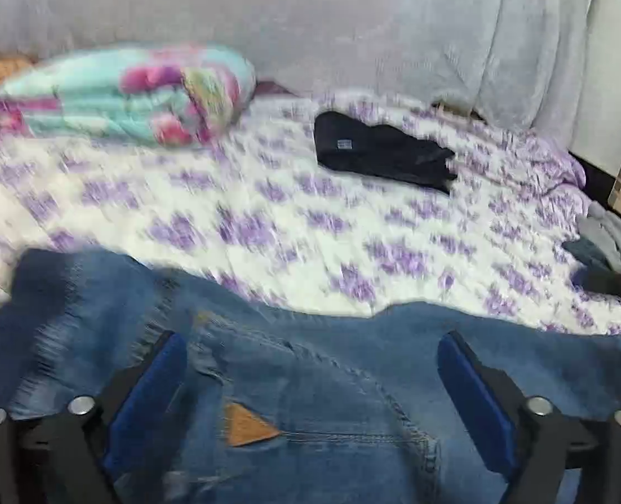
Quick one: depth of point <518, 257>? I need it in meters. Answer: 0.409 meters
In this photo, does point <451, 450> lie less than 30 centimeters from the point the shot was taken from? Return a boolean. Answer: true
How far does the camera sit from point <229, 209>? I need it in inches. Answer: 13.3 inches
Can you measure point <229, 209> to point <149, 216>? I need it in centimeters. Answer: 8.8 centimeters
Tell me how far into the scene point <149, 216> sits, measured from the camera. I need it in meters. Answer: 0.272 meters
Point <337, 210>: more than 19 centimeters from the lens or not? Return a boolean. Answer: true
